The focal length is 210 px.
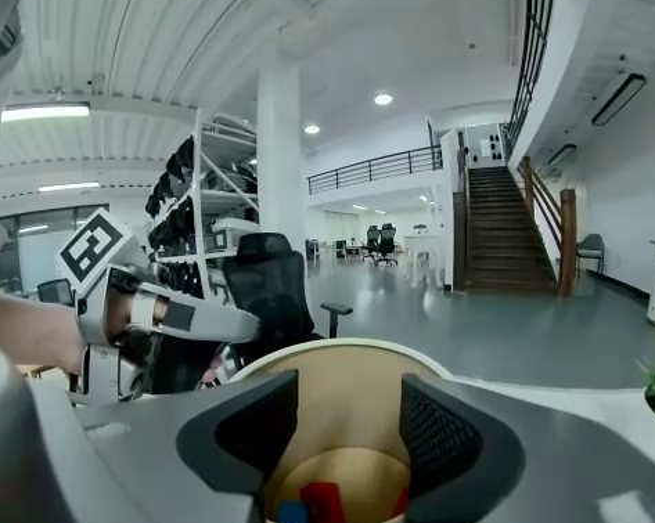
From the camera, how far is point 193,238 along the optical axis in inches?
51.51

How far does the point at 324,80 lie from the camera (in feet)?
12.784

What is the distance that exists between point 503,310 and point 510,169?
3.967 metres

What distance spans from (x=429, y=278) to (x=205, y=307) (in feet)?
11.080

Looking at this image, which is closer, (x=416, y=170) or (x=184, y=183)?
(x=184, y=183)

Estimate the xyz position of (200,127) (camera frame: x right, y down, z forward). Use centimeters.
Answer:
(-82.1, -84.7, 112.7)

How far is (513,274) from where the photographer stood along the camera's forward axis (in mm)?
2096

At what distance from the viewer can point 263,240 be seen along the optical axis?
129.9 centimetres

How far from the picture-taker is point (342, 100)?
4.618 m

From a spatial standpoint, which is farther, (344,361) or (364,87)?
(364,87)

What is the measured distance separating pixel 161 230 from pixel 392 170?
18.241 feet

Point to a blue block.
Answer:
(291,516)

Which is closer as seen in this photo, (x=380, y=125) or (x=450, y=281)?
(x=450, y=281)

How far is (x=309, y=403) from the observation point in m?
0.195

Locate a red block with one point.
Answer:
[320, 505]

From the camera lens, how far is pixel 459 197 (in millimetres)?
2242

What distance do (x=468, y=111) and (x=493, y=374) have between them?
6.197m

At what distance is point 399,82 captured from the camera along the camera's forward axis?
3842 mm

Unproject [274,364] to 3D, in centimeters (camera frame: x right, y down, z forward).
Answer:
(-5.1, 9.7, 18.4)
